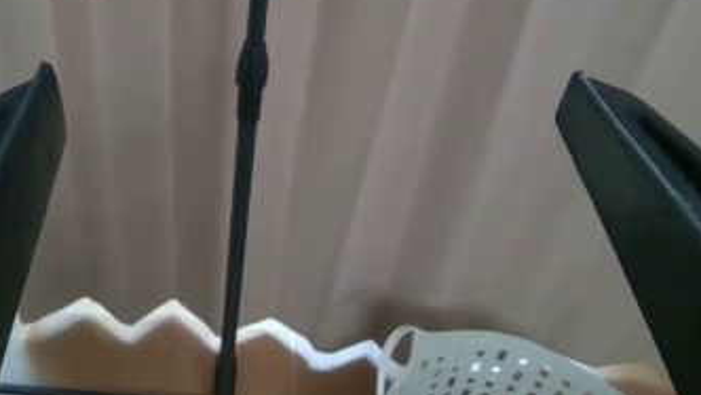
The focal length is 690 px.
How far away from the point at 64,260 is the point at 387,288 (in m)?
0.62

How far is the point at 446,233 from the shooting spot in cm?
122.6

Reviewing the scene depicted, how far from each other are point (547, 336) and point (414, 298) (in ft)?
1.04

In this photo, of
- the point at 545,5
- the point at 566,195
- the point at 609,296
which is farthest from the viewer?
the point at 609,296

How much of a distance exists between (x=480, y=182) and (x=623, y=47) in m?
0.29

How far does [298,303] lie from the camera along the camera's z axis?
1383 millimetres

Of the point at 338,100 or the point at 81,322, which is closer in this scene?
the point at 338,100

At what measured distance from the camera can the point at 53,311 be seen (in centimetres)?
133.2

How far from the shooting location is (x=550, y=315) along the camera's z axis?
1430 millimetres

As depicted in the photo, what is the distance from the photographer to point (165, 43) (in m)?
0.97

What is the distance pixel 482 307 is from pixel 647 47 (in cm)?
59.9

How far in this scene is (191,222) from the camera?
1.23m

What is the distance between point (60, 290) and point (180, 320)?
255 millimetres

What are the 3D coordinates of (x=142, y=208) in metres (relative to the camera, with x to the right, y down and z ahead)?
(-0.366, 0.019, 1.187)

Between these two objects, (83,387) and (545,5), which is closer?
(545,5)

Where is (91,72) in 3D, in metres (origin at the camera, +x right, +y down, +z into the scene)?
(-0.381, -0.183, 0.968)

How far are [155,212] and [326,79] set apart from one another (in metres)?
0.41

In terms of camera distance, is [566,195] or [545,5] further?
[566,195]

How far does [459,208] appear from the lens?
3.884 ft

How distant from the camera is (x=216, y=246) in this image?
124.5 centimetres

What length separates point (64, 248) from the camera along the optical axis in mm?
1232

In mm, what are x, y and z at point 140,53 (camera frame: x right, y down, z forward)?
(-309, -211, 972)

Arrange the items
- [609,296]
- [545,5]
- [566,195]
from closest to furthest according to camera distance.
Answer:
[545,5] → [566,195] → [609,296]
